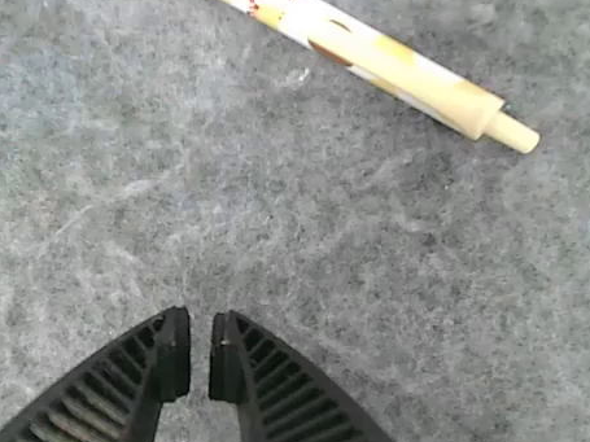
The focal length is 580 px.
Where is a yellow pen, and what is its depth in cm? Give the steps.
Pixel: (317, 31)
Edge pixels: (303, 44), (326, 2)
Apparent span = sqrt((326 - 303)**2 + (44 - 2)**2) = 48 px
Physical span ~ 1.1 cm
Depth = focal length * physical span / apparent span = 580 * 1.1 / 48 = 13.3 cm
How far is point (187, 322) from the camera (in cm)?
12.3
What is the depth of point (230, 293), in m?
0.136
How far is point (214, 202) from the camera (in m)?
0.139
